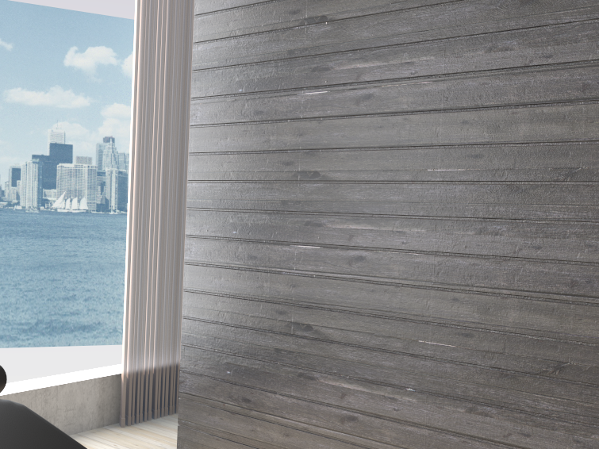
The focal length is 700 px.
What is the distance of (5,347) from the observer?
30.0 meters

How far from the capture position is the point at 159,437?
3.46 metres

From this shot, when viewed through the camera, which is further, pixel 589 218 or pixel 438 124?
pixel 438 124

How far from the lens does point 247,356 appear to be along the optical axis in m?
3.03

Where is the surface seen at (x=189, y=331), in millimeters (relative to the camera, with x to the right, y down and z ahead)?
(-509, 497, 3235)

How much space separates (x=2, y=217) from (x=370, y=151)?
98.7 feet

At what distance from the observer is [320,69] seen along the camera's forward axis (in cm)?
283

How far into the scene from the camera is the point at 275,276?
294 centimetres

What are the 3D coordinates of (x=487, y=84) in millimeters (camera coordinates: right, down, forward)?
(640, -476, 2411)

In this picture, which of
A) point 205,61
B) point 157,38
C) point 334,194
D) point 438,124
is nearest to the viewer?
point 438,124

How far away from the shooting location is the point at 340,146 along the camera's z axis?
9.05ft

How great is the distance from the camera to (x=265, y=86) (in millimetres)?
2995

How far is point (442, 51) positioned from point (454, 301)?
2.90 ft

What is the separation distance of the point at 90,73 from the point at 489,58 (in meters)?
31.0

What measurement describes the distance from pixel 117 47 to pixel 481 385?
31660 millimetres

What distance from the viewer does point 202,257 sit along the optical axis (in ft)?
10.5

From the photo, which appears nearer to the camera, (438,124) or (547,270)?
(547,270)

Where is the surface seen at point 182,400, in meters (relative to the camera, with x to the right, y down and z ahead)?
(-0.55, 0.82, 3.25)

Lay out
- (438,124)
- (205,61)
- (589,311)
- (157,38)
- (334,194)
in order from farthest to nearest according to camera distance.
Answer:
(157,38) → (205,61) → (334,194) → (438,124) → (589,311)

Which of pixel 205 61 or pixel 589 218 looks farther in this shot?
pixel 205 61

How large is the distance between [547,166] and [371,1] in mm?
941

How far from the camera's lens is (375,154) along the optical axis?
2665 mm

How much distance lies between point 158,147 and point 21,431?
2.44 m
